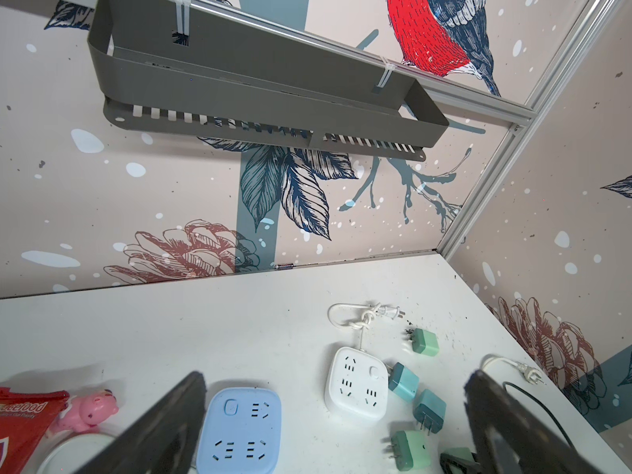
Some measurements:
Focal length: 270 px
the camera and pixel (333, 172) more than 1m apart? no
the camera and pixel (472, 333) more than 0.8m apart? no
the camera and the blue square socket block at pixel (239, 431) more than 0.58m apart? no
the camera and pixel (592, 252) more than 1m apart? no
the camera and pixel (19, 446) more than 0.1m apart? yes
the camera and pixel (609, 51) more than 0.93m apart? no
